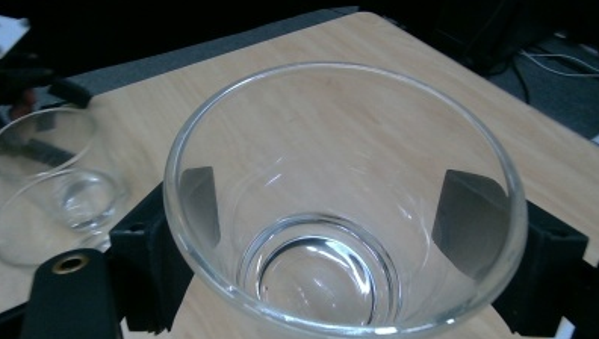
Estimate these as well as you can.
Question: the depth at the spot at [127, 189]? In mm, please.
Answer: ~318 millimeters.

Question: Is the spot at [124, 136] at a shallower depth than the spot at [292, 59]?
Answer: Yes.

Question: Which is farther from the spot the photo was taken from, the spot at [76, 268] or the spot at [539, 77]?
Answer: The spot at [539, 77].

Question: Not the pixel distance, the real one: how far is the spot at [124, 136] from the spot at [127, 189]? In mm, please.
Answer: ~76 millimeters.

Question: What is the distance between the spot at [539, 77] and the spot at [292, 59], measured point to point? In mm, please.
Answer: ~1576 millimeters.

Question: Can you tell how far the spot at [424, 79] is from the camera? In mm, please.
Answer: ~461 millimeters.

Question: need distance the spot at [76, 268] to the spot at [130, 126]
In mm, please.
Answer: ~353 millimeters.

